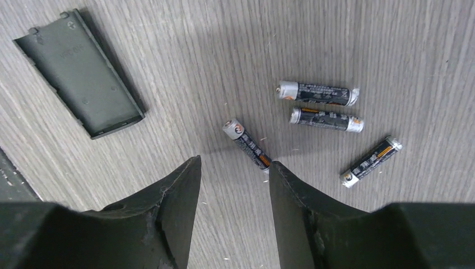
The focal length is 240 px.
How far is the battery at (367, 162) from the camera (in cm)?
14.3
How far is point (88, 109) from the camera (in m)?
0.14
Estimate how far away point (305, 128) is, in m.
0.15
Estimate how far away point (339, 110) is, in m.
0.14
